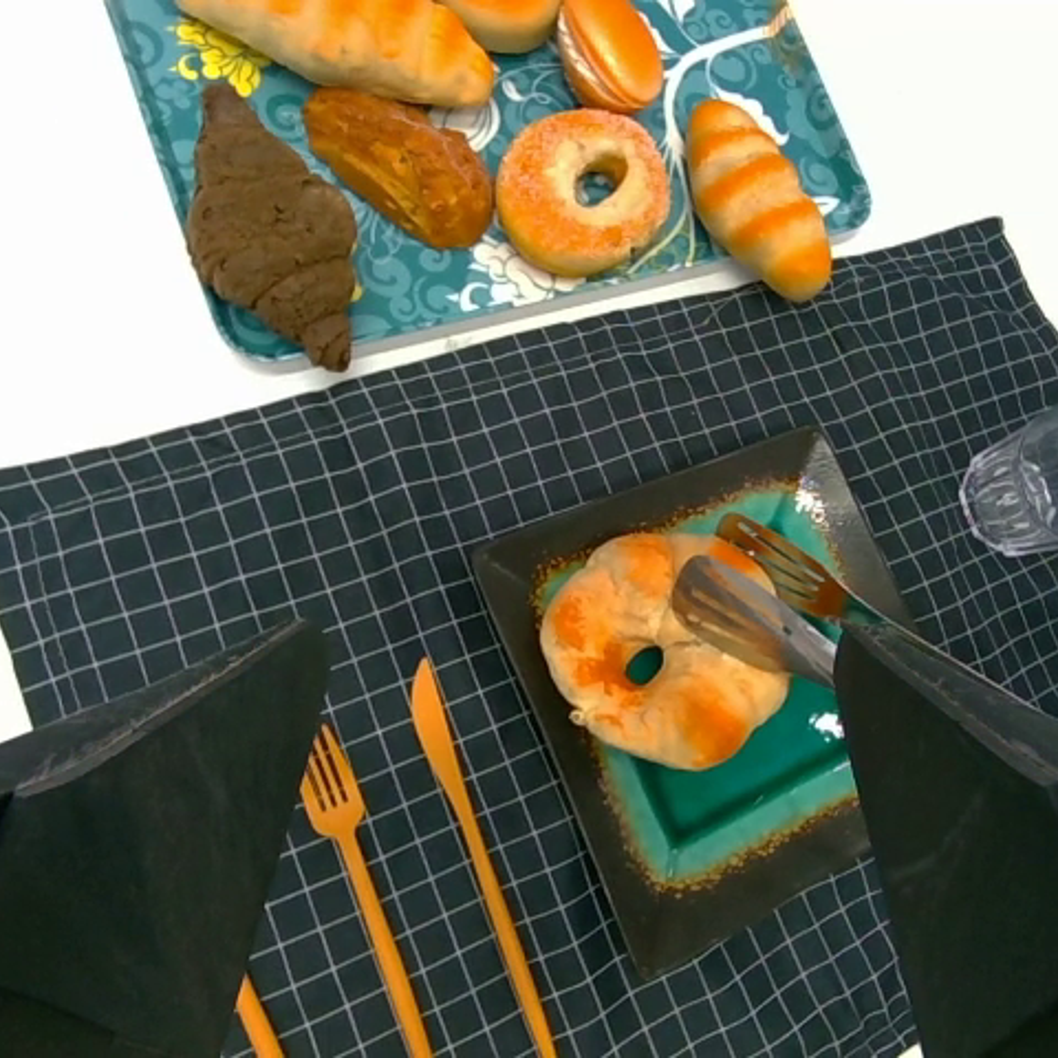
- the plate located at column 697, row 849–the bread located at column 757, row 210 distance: 32 centimetres
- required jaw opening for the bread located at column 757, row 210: 6 centimetres
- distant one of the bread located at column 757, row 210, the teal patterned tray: the teal patterned tray
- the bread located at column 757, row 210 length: 11 centimetres
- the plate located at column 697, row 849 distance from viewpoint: 40 centimetres
